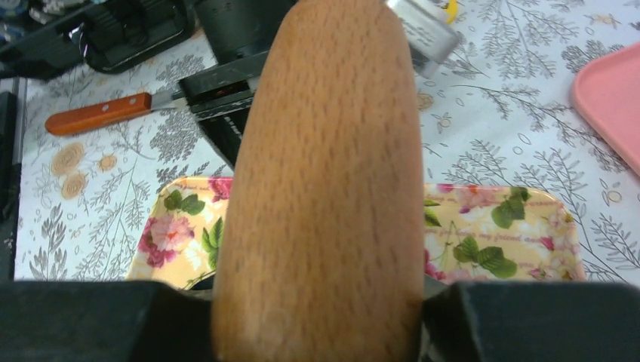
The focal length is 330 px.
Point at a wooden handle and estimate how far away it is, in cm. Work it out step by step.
Position in the image: (81, 120)
Opposite edges: (46, 128), (150, 103)
Apparent span = √((150 − 46)² + (128 − 103)²) = 107 px
Physical span ≈ 11.3 cm
Distance = focal length × physical span / apparent span = 330 × 11.3 / 107 = 34.9 cm
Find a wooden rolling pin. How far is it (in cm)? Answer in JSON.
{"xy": [321, 282], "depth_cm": 4.4}
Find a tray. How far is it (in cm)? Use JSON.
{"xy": [500, 235], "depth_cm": 20.8}
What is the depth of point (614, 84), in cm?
23.3
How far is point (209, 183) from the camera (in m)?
0.266
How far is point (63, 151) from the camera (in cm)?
34.7
